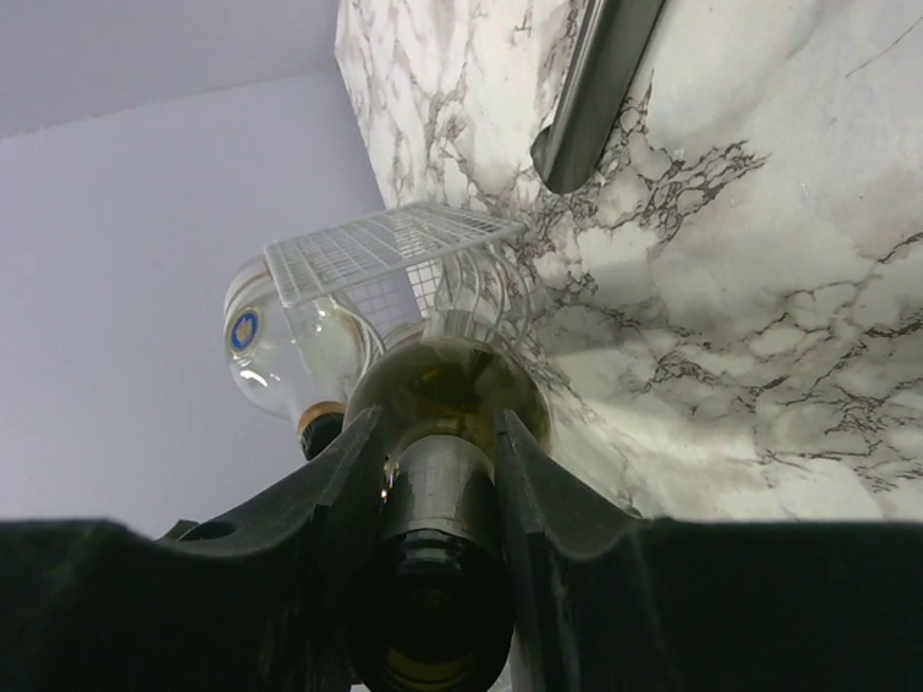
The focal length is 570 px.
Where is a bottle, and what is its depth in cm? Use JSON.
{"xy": [296, 359], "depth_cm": 32.3}
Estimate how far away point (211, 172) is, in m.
0.692
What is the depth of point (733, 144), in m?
0.182
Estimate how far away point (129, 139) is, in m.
0.670
